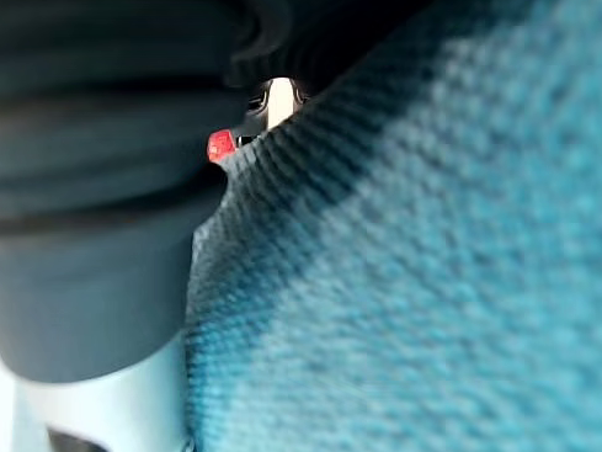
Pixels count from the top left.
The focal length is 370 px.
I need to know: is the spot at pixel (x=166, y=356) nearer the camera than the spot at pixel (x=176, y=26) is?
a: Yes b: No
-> b
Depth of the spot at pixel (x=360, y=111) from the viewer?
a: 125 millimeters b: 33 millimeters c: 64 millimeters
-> c
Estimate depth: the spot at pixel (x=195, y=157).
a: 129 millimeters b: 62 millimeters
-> b
